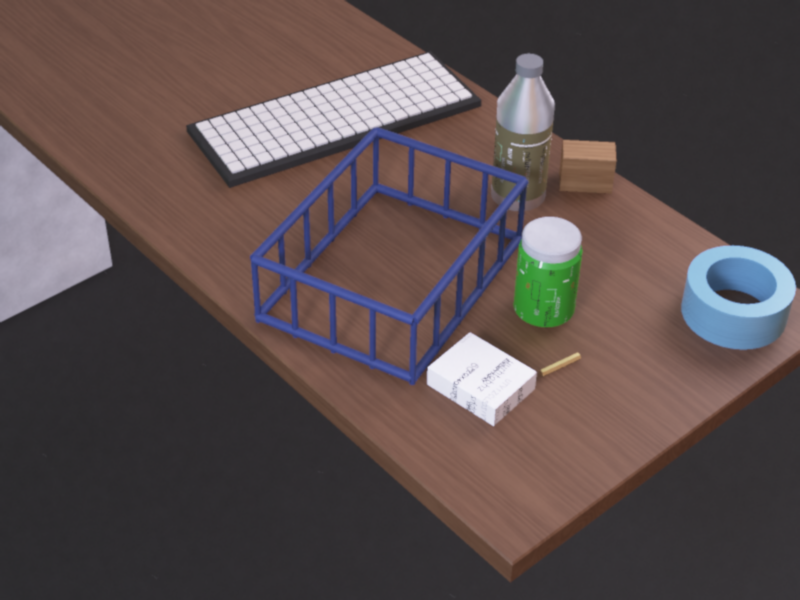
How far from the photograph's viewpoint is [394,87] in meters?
1.865

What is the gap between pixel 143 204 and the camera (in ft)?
5.606

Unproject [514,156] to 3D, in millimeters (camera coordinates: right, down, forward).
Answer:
(132, -166, 1655)

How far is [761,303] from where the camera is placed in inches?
59.99

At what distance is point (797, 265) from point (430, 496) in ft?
4.912

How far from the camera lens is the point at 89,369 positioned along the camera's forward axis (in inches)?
96.96

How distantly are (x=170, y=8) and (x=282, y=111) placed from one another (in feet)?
1.063

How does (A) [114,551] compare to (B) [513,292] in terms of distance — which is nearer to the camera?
(B) [513,292]

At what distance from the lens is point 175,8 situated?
203.2cm

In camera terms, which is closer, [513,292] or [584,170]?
[513,292]

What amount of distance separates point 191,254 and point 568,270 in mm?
440

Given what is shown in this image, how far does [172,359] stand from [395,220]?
903 millimetres

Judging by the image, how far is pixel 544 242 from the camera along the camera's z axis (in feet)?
4.917

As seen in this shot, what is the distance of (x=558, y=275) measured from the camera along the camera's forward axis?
4.932 ft

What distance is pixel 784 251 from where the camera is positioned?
2714 millimetres

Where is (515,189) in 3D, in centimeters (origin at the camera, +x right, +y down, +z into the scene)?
(12.8, -12.2, 158.7)
